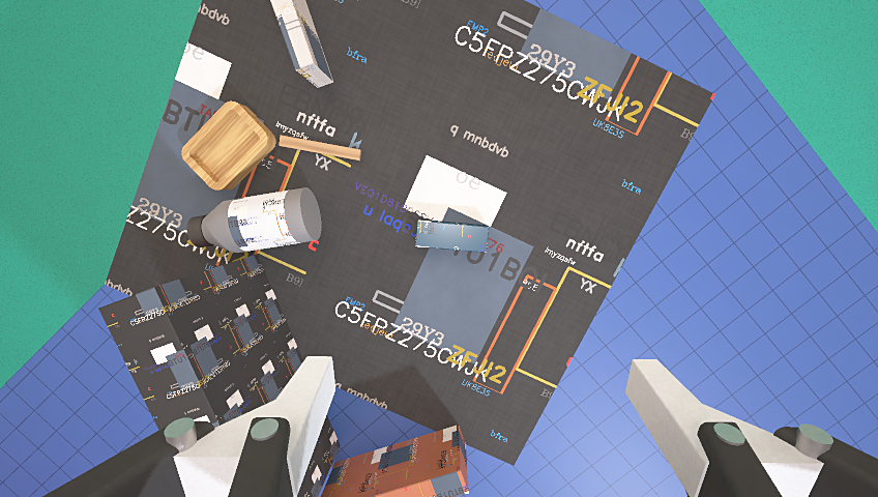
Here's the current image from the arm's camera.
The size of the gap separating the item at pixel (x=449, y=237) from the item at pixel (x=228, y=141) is 6.3 in.
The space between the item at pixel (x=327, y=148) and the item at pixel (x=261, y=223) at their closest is 1.5 in.
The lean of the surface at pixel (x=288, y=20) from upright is 90°.
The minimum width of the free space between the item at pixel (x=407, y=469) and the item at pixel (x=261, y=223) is 9.3 in.
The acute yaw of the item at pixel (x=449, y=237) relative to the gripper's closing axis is 5°.
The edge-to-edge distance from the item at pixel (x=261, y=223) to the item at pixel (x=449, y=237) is 3.7 in.
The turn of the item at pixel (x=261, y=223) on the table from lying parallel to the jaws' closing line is 9°.
